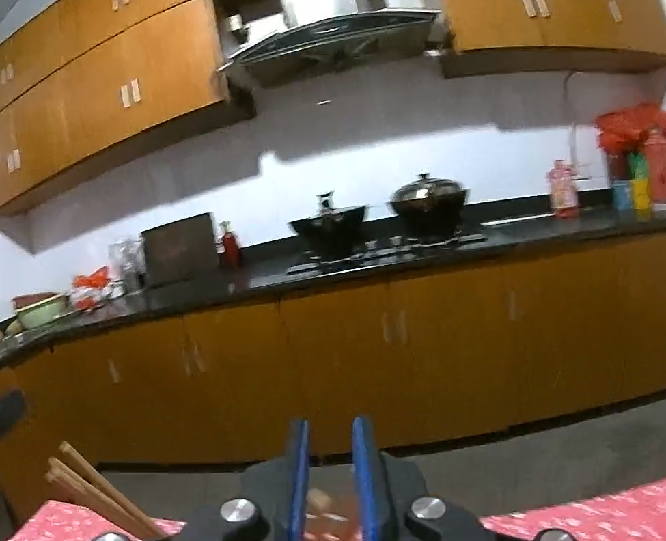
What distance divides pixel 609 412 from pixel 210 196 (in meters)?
2.066

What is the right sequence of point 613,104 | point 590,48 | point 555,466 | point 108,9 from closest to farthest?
point 555,466 < point 590,48 < point 108,9 < point 613,104

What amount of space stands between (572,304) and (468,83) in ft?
3.603

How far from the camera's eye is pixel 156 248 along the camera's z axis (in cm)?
199.4

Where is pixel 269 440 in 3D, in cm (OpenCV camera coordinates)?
(-25.2, 66.4, 154.0)

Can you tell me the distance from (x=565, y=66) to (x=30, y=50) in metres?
2.646

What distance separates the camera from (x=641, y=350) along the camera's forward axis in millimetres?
1295

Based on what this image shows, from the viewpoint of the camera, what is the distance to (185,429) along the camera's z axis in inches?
62.11

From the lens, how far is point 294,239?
1964 millimetres

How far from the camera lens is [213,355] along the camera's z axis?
4.901 feet

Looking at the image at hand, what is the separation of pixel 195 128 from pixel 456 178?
1.209 m

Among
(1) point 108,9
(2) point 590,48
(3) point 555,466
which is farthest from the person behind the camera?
(1) point 108,9

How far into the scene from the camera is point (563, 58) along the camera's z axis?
147.5 cm

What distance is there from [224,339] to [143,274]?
2.779 feet

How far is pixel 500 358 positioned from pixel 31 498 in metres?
1.947

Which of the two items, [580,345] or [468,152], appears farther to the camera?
[468,152]

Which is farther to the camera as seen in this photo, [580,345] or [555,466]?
[580,345]

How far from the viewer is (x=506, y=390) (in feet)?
4.581

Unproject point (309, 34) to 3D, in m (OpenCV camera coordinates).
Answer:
(-0.082, -0.875, 1.373)

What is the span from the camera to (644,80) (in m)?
1.584

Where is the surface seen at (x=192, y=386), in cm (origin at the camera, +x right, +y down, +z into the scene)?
(-55.0, 44.4, 153.1)

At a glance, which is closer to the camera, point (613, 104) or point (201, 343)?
point (201, 343)

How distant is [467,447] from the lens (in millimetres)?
1469
